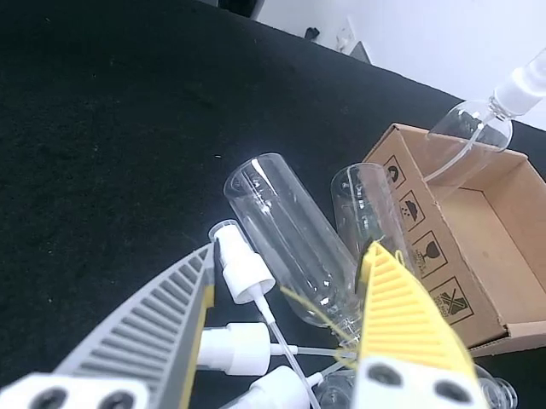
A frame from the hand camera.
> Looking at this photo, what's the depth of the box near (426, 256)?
25.3 cm
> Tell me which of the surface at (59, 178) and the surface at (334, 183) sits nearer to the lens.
The surface at (59, 178)
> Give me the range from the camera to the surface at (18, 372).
14.7 cm
